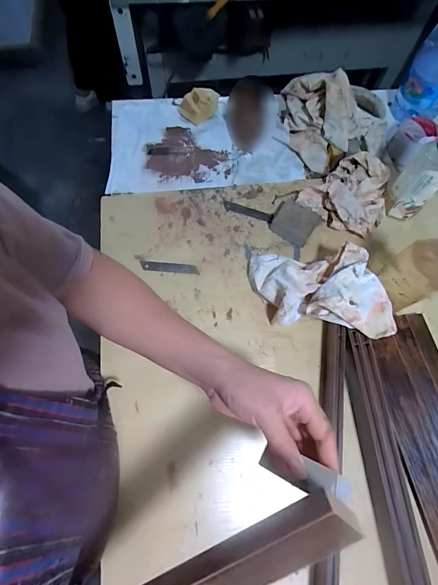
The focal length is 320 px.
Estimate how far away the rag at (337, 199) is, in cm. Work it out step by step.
Opposite edges: (327, 225), (386, 165)
Real size: about 15.3 cm
Apparent size = sqrt((386 - 327)^2 + (225 - 165)^2) = 84 px
Depth = focal length * real size / apparent size = 320 * 15.3 / 84 = 58.3 cm
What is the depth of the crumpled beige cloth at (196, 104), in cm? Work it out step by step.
Opposite edges: (212, 89), (189, 121)
Real size: about 8.3 cm
Apparent size = sqrt((212 - 189)^2 + (121 - 89)^2) = 39 px
Depth = focal length * real size / apparent size = 320 * 8.3 / 39 = 68.1 cm
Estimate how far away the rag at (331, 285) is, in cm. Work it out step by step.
Opposite edges: (253, 290), (386, 290)
Real size: about 20.5 cm
Apparent size = 386 - 253 = 133 px
Depth = focal length * real size / apparent size = 320 * 20.5 / 133 = 49.3 cm
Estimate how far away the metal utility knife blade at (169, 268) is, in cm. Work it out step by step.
Opposite edges: (140, 265), (198, 270)
Real size: about 9.9 cm
Apparent size = sqrt((198 - 140)^2 + (270 - 265)^2) = 58 px
Depth = focal length * real size / apparent size = 320 * 9.9 / 58 = 54.6 cm
